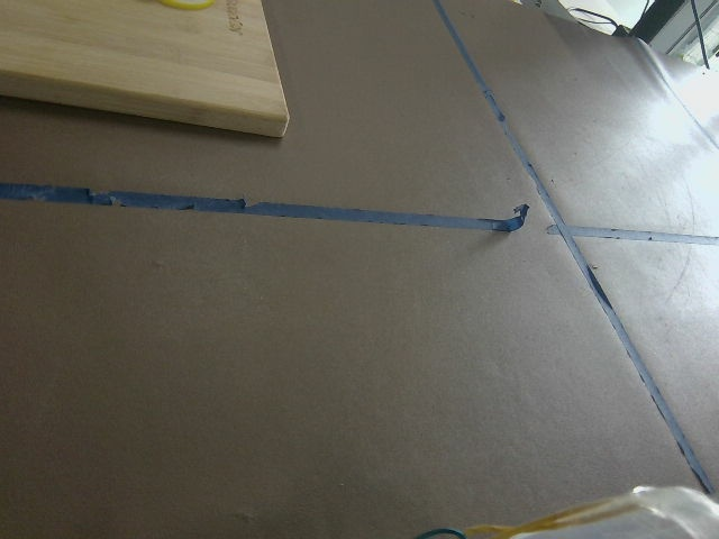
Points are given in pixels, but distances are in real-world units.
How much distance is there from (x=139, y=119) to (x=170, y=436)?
0.193 m

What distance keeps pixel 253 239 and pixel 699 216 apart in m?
0.504

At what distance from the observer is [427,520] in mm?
244

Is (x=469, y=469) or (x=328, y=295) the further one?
(x=328, y=295)

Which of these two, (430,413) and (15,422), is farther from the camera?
(430,413)

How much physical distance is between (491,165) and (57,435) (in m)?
0.369

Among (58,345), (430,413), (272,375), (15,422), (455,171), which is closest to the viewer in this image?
(15,422)

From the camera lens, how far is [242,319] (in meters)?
0.264

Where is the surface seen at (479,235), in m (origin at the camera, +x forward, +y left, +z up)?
(0.383, -0.087, 0.027)

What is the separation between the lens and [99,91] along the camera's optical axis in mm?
295

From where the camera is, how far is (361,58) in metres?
0.457

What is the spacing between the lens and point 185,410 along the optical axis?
8.94 inches

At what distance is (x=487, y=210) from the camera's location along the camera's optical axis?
1.332 ft

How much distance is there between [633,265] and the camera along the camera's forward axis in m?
0.447

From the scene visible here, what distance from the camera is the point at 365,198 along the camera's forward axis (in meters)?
0.355

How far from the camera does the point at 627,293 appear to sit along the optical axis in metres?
0.419

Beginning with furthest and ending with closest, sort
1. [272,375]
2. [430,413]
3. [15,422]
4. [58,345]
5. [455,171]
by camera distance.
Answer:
1. [455,171]
2. [430,413]
3. [272,375]
4. [58,345]
5. [15,422]

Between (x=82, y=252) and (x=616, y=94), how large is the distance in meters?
0.661

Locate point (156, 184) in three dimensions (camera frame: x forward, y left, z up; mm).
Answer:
(290, 113, 49)

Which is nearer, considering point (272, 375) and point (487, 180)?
point (272, 375)

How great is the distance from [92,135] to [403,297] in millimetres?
200

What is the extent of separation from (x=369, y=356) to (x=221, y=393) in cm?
8.2

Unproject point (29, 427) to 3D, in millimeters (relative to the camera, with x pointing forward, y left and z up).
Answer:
(200, 127, -59)
